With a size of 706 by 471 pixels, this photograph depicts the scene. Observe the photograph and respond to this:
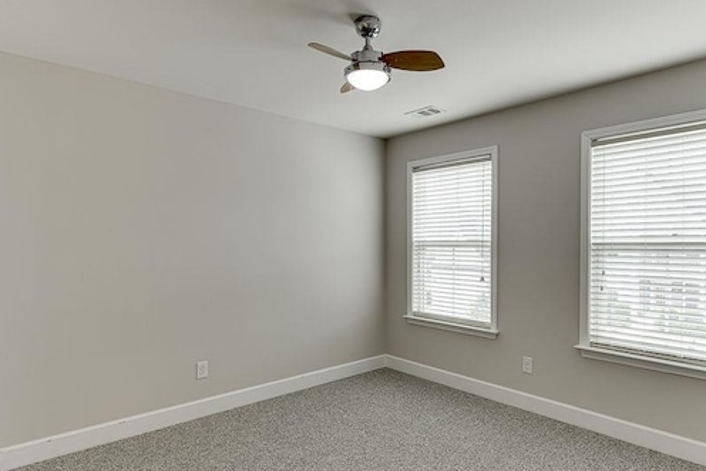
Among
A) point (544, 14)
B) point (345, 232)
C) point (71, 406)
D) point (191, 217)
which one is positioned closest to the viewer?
point (544, 14)

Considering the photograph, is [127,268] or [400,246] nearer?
[127,268]

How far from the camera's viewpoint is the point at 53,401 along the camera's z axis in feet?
9.38

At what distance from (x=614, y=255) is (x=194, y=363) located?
319 centimetres

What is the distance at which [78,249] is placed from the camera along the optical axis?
298 cm

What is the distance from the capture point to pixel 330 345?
14.3ft

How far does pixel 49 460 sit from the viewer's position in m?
2.78

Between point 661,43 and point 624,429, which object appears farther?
point 624,429

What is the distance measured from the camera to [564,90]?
10.8 ft

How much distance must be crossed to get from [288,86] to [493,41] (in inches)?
56.7

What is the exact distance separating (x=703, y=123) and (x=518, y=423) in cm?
234

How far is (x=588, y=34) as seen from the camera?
8.02 feet

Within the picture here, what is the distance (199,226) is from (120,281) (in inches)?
26.9

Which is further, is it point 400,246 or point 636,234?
point 400,246

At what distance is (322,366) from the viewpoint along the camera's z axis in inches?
169

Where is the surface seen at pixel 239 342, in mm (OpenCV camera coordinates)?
(-940, 891, 3739)

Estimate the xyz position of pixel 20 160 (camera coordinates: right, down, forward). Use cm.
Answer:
(-202, -46, 279)

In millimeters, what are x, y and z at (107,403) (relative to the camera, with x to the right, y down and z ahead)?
(-1671, 1147, 3067)

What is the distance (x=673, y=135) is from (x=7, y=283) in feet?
13.8

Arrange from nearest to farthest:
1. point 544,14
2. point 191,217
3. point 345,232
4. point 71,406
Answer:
point 544,14 → point 71,406 → point 191,217 → point 345,232

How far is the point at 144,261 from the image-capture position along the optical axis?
3.25 metres

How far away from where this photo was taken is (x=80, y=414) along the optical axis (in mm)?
2955

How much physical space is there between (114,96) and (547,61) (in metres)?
2.86
